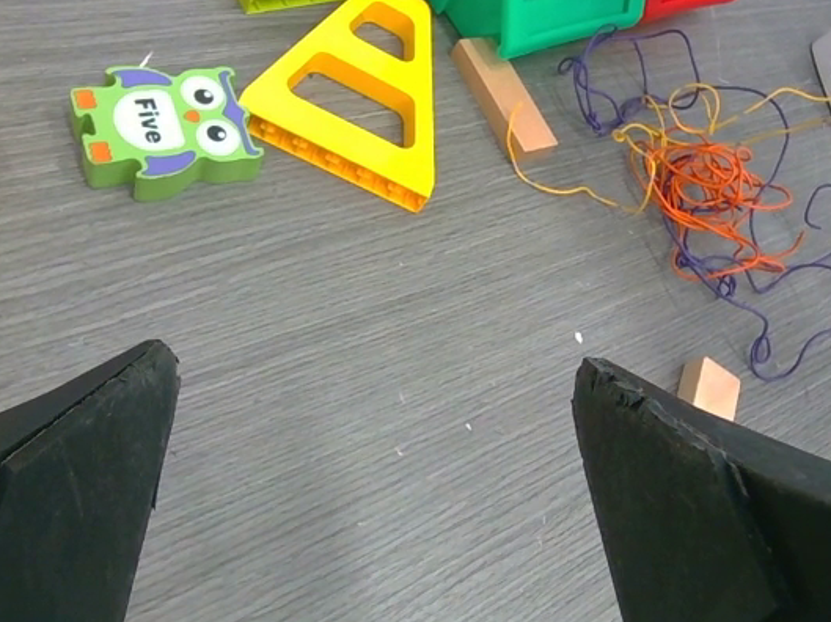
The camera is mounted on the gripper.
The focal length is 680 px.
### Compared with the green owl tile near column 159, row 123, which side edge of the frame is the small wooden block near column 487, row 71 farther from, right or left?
left

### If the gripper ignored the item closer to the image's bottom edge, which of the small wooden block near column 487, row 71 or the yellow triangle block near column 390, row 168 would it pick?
the small wooden block

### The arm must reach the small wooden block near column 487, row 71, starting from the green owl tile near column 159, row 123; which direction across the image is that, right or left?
right

